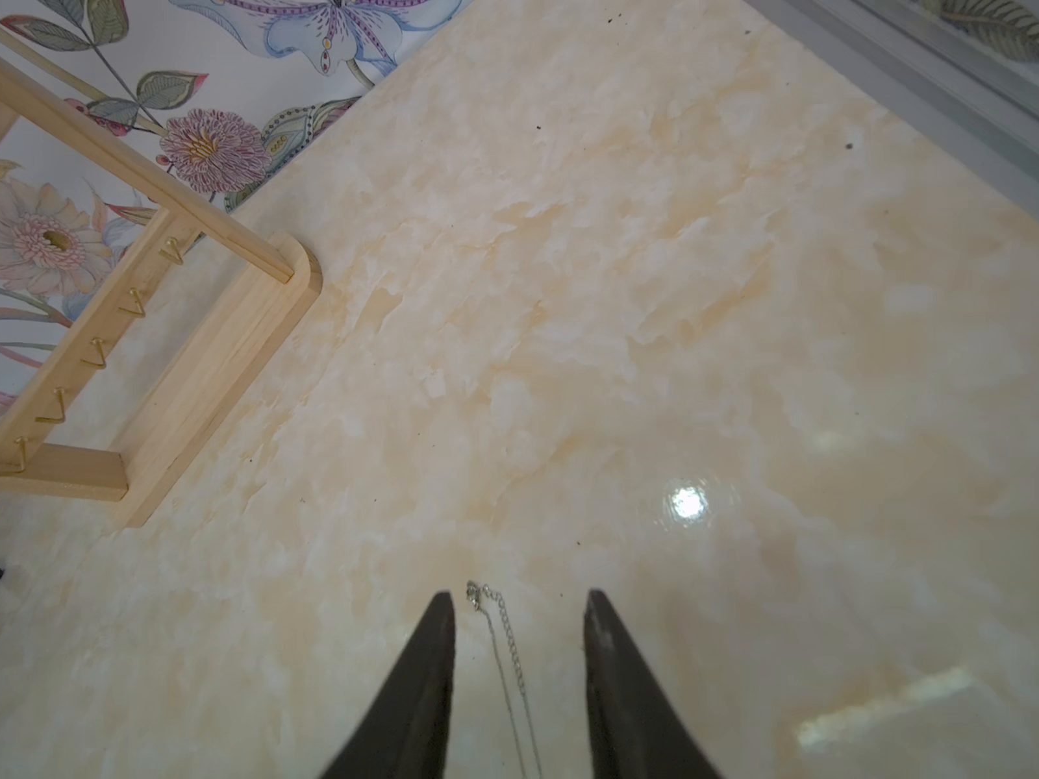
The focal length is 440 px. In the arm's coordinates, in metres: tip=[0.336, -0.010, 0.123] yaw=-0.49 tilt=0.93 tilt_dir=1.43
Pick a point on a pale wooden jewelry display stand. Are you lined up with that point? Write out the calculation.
Pale wooden jewelry display stand: pixel (10, 461)
Going straight down, the gripper lands at: (626, 595)
Offset right in the picture ~ -0.380 m
Offset up in the picture ~ 0.066 m
Picture right, in the arm's axes = (cos(yaw), sin(yaw)) = (cos(-0.49), sin(-0.49)) = (0.882, -0.471)
Picture up, in the arm's axes = (-sin(yaw), cos(yaw)) = (0.471, 0.882)
Move = offset right * picture right + offset up * picture up = -0.380 * (0.882, -0.471) + 0.066 * (0.471, 0.882) = (-0.304, 0.237) m
Goal = tip + move = (0.336, -0.010) + (-0.304, 0.237) = (0.032, 0.227) m
Distance to move = sqrt((-0.304)**2 + 0.237**2) = 0.385 m
Lined up (within 0.02 m)? 0.385 >= 0.02, so no
